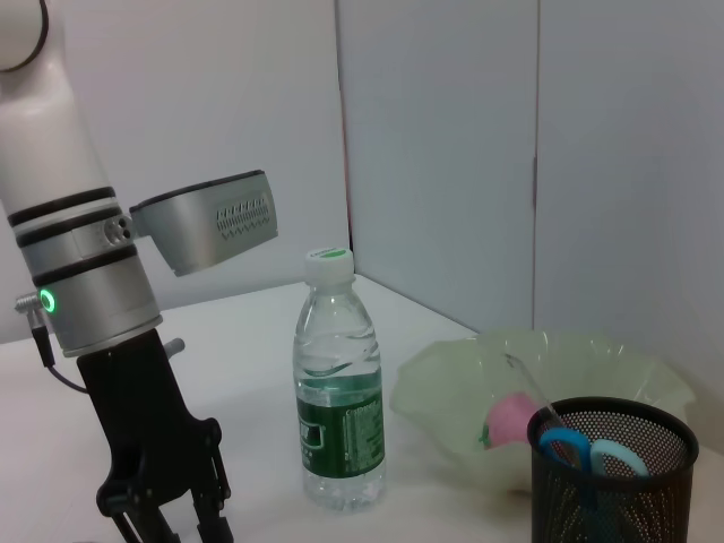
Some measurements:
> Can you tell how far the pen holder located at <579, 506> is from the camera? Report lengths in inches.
About 13.1 in from the camera.
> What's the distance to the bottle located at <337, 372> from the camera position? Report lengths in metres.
It's 0.441 m away.
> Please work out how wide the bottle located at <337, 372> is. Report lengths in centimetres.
5.6 cm, roughly.
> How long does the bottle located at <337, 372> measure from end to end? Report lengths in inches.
I'd say 7.1 in.
